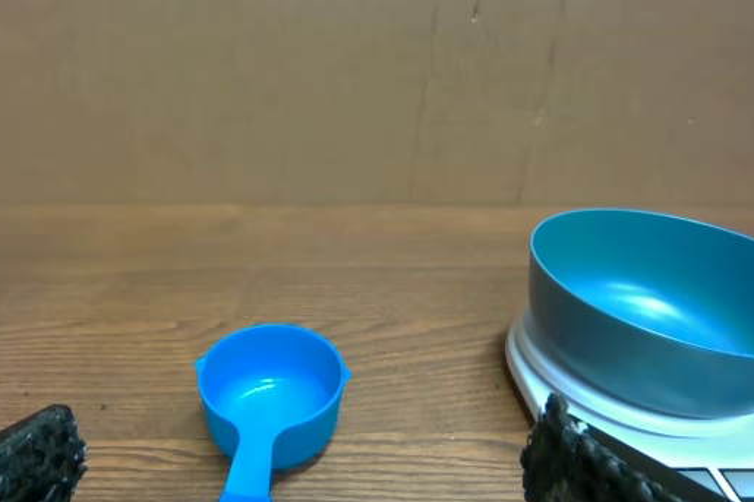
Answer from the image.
Do we move right or left to line up with the blue scoop at pixel x=273, y=371?
Left.
please estimate depth for the blue bowl at pixel x=656, y=286
(Unit: millimetres)
Roughly 357mm.
In the image from the wrist camera, what shift lines the gripper up on the white digital scale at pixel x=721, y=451 in millimetres?
233mm right; 142mm down.
